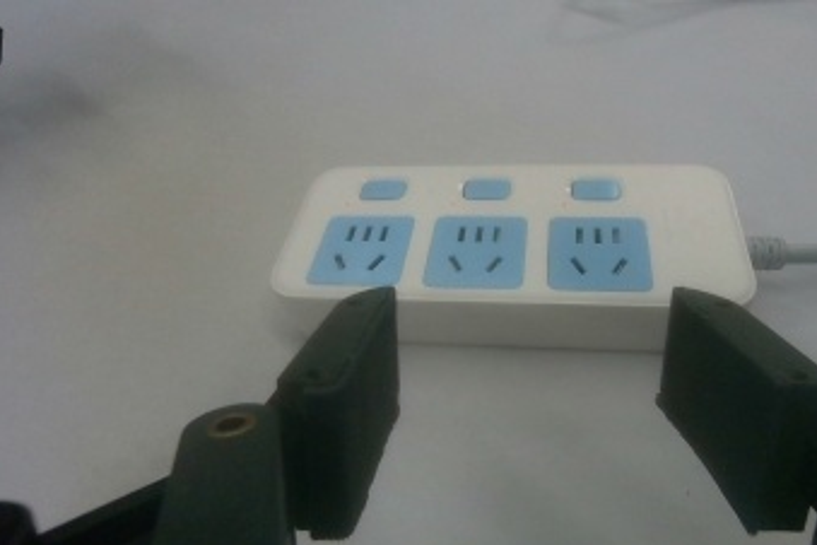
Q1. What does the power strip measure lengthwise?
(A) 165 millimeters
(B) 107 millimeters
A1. A

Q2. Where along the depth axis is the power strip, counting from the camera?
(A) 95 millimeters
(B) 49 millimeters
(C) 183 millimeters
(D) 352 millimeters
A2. C

